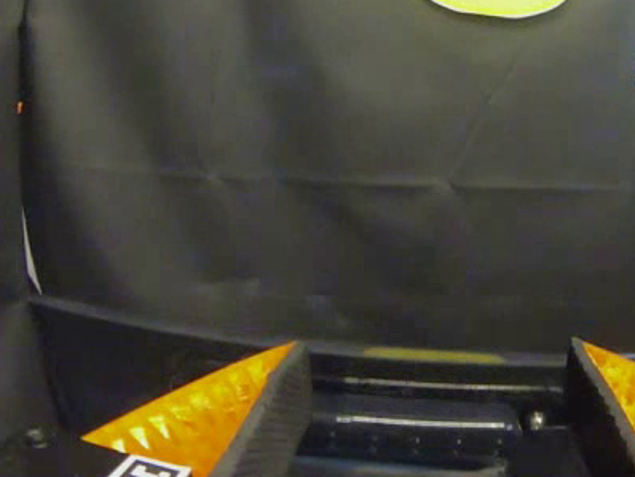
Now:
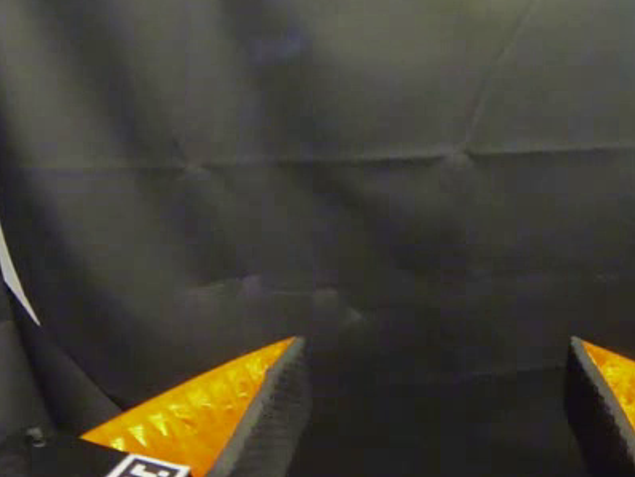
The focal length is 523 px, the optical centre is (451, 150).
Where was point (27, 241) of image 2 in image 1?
[52, 233]
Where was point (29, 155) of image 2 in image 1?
[63, 154]
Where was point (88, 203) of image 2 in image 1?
[113, 202]
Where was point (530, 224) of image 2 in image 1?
[502, 249]
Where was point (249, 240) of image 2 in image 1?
[254, 246]
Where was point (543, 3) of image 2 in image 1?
[530, 57]
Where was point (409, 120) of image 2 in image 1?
[404, 152]
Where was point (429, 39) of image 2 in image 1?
[428, 82]
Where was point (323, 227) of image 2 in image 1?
[320, 239]
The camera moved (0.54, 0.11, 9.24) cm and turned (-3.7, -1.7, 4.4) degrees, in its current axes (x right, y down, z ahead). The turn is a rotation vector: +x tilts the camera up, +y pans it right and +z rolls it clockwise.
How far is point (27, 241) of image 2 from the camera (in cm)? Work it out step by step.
In image 1: (52, 233)
Lens distortion: too large to triangulate
Estimated depth ~ 46.2 cm
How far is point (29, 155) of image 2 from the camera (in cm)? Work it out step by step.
In image 1: (63, 154)
Lens distortion: too large to triangulate
Estimated depth ~ 44.6 cm
